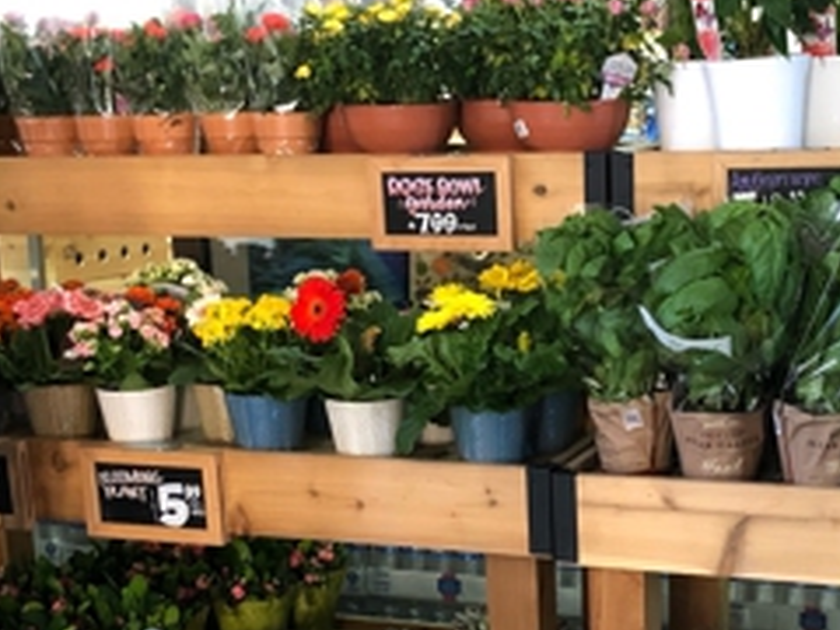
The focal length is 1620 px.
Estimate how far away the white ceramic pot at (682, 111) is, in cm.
266.2
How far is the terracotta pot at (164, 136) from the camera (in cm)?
297.1
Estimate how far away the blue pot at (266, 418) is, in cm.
279.9
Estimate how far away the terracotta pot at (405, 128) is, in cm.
279.9
